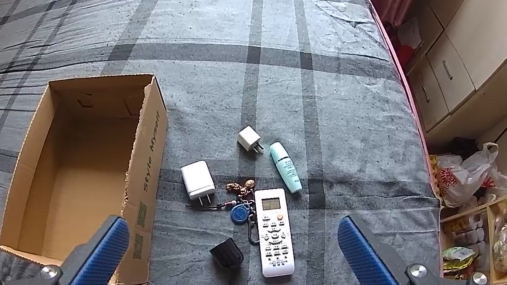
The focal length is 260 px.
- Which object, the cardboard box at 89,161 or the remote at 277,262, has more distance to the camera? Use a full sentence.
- Of the pair the cardboard box at 89,161 and the remote at 277,262, the one farther out is the cardboard box.
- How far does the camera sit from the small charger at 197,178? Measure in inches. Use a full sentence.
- The small charger at 197,178 lies at roughly 15.2 inches from the camera.
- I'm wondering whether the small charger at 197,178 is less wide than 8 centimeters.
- yes
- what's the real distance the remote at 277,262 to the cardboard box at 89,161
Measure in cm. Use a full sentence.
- The real-world distance between the remote at 277,262 and the cardboard box at 89,161 is approximately 36.3 centimeters.
